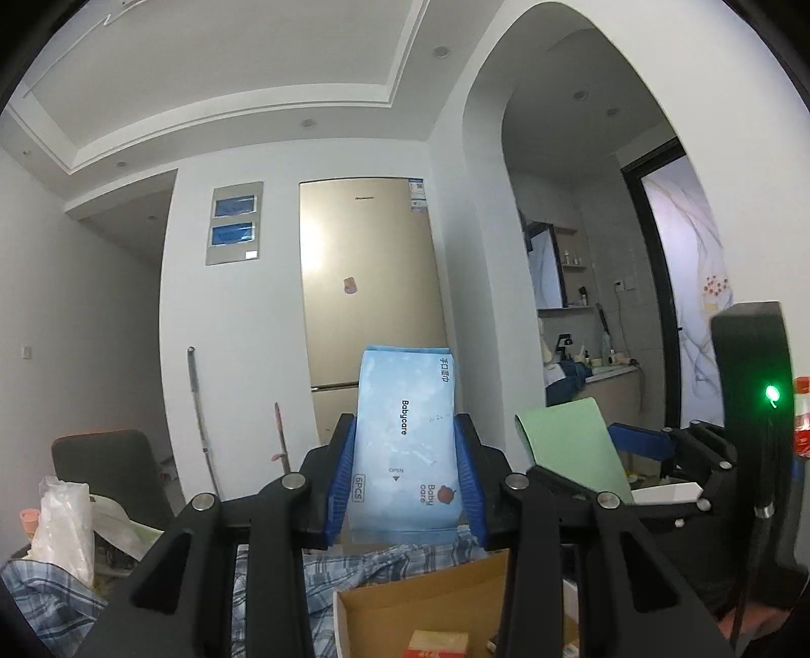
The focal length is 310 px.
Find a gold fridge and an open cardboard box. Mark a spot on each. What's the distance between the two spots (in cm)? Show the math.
Gold fridge: at (370, 303), depth ≈ 112.2 cm
Open cardboard box: at (426, 608), depth ≈ 26.8 cm
Offset in the image plane ≈ 47.8 cm
Depth offset = 112.2 - 26.8 = 85.4 cm
Straight-line distance = √(offset in the image plane² + depth offset²) = √(47.8² + 85.4²) = 97.9 cm
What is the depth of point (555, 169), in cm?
190.6
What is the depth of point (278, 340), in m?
1.514
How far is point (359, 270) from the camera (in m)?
1.122
